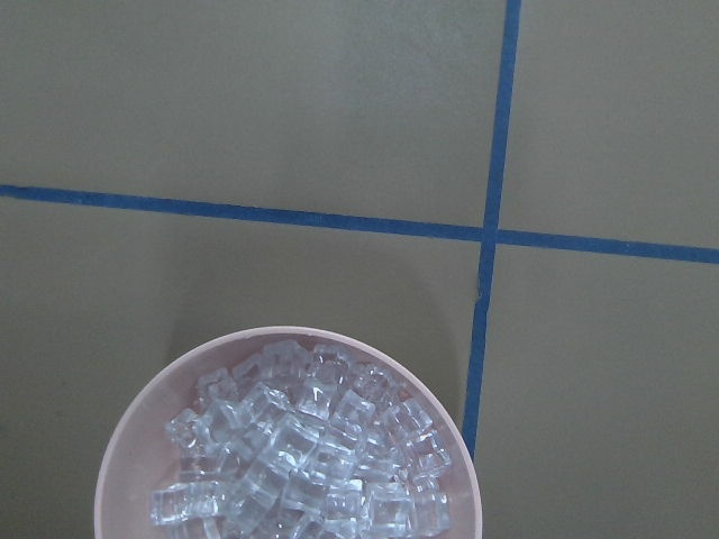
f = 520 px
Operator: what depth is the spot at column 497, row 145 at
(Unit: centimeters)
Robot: 35.9
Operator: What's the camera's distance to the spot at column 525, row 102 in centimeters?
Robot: 35.8
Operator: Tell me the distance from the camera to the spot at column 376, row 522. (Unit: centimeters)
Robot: 30.0
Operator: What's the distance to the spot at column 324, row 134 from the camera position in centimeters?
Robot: 36.4
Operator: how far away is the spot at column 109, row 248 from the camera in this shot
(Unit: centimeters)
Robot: 37.1
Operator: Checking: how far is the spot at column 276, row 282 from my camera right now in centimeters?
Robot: 36.5
